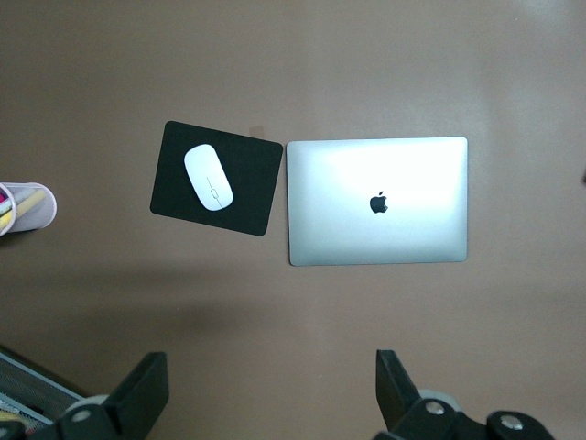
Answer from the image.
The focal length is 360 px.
Roughly how long would you say the silver-grey laptop located at column 375, row 201 is in mm? Return JSON.
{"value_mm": 300}
Quick check: width of the silver-grey laptop located at column 375, row 201 in mm? Return JSON.
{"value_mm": 209}
Please report the distance between the lens and the silver-grey laptop located at column 375, row 201. Give it in mm. Return JSON.
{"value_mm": 600}
